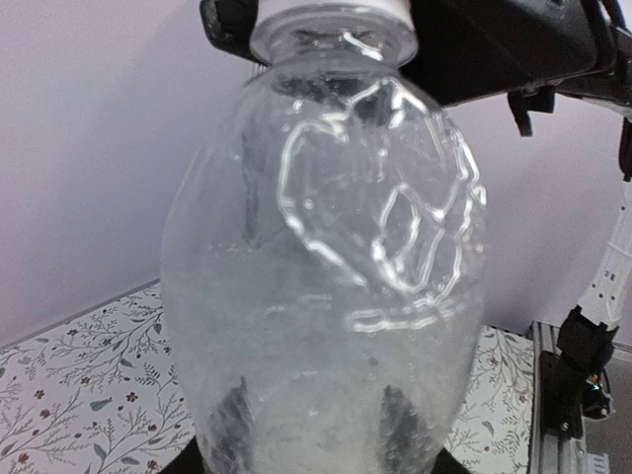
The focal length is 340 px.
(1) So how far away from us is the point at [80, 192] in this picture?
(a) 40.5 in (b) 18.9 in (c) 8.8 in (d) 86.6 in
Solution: (b)
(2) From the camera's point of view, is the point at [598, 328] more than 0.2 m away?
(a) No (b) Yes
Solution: (b)
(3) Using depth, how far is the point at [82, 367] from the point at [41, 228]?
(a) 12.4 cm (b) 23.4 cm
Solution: (b)
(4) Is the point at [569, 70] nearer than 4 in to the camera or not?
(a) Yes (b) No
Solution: (a)
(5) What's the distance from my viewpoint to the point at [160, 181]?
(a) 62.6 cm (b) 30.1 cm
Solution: (a)
